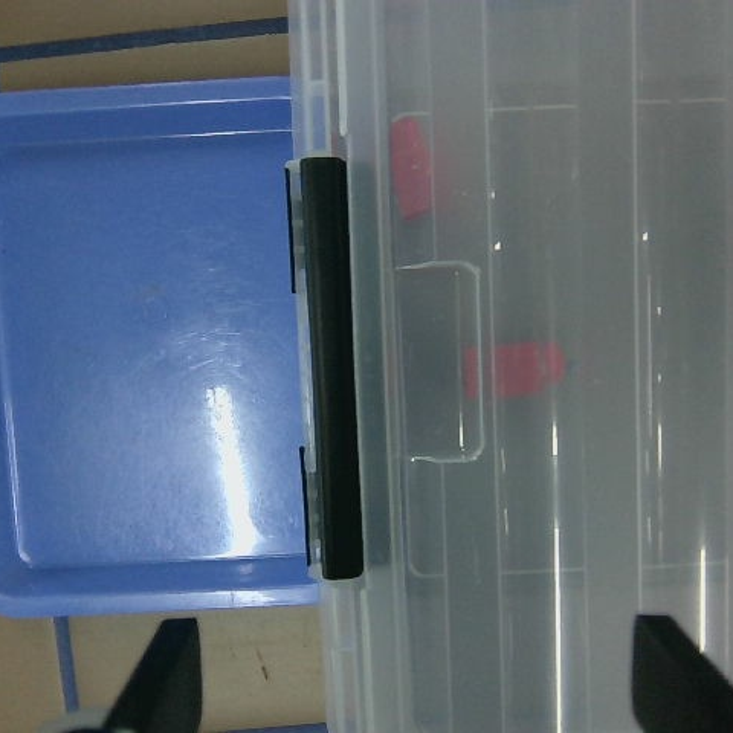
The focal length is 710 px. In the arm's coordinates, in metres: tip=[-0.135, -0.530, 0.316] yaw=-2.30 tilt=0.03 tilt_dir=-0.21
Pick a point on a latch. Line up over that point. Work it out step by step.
Latch: at (333, 365)
Spot straight below the gripper: (392, 419)
Offset right in the picture ≈ -0.028 m
Offset up in the picture ≈ 0.049 m
Picture right, in the arm's axes = (cos(yaw), sin(yaw)) = (cos(-2.30), sin(-2.30)) = (-0.666, -0.746)
Picture up, in the arm's axes = (-sin(yaw), cos(yaw)) = (0.746, -0.666)
Move = offset right * picture right + offset up * picture up = -0.028 * (-0.666, -0.746) + 0.049 * (0.746, -0.666) = (0.055, -0.012) m
New position = tip + move = (-0.135, -0.530) + (0.055, -0.012) = (-0.080, -0.542) m
Distance to move = sqrt(0.055^2 + (-0.012)^2) = 0.056 m
Lined up already (within 0.02 m)? 0.056 >= 0.02, so no
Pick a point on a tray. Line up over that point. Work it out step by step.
Tray: at (135, 335)
Spot straight below the gripper: (392, 419)
Offset right in the picture ≈ -0.170 m
Offset up in the picture ≈ 0.057 m
Picture right, in the arm's axes = (cos(yaw), sin(yaw)) = (cos(-2.30), sin(-2.30)) = (-0.666, -0.746)
Picture up, in the arm's axes = (-sin(yaw), cos(yaw)) = (0.746, -0.666)
Move = offset right * picture right + offset up * picture up = -0.170 * (-0.666, -0.746) + 0.057 * (0.746, -0.666) = (0.156, 0.089) m
New position = tip + move = (-0.135, -0.530) + (0.156, 0.089) = (0.021, -0.441) m
Distance to move = sqrt(0.156^2 + 0.089^2) = 0.180 m
Lined up already (within 0.02 m)? 0.180 >= 0.02, so no
